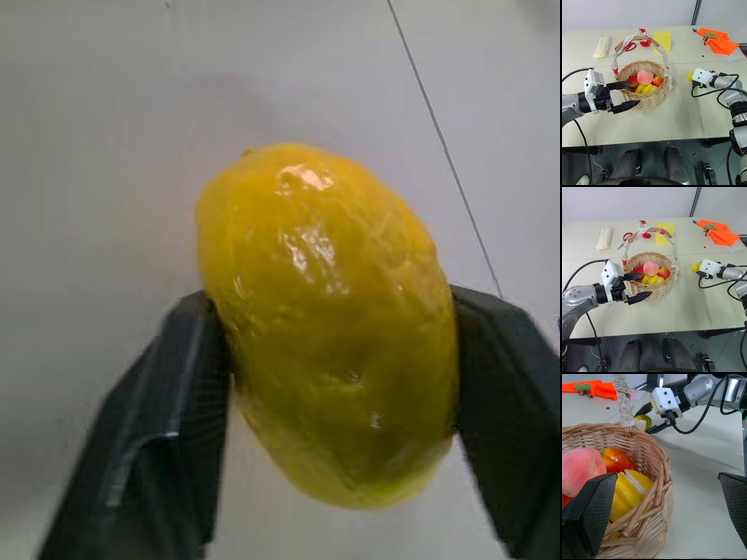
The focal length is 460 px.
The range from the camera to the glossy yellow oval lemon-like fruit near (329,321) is 7 centimeters.
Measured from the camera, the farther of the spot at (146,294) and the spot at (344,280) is the spot at (146,294).
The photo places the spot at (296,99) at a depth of 14 centimeters.
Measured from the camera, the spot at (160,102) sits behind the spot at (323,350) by 4 centimeters.
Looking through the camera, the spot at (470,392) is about 8 centimeters away.
